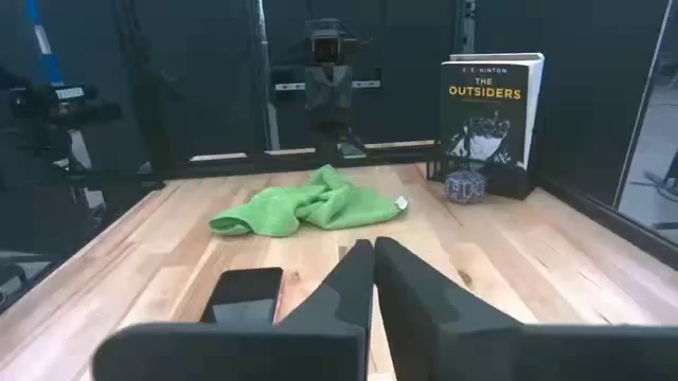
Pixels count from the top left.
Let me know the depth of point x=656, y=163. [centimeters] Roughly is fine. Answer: Approximately 276cm.
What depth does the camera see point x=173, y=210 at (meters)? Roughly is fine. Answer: Close to 0.60m.
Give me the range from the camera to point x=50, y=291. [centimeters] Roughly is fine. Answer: Roughly 39cm.
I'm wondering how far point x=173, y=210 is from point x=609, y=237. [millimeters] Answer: Roughly 661mm.
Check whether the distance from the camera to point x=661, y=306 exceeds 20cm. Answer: yes
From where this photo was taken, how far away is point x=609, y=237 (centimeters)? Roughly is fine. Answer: 44cm from the camera.
